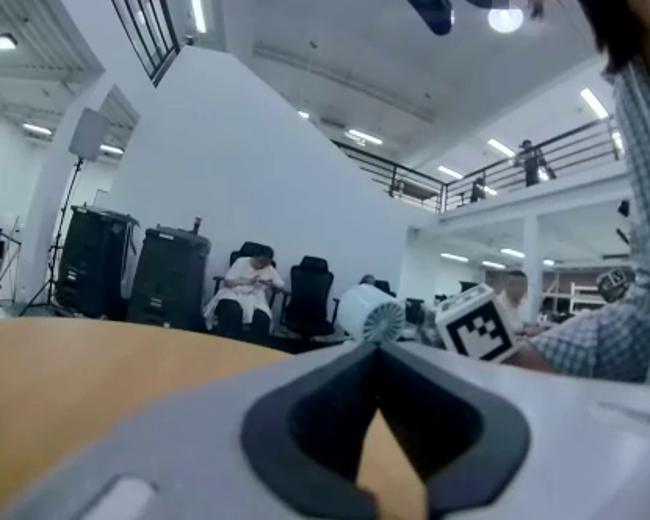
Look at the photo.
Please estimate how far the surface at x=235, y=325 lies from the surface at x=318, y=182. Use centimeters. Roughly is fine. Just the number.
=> 175
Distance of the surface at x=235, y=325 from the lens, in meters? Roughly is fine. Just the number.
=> 1.88
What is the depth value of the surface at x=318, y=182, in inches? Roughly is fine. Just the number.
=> 105
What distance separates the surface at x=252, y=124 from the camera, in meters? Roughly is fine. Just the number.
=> 2.48
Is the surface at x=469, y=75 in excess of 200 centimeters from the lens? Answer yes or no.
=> yes
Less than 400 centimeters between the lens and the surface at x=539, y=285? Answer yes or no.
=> yes
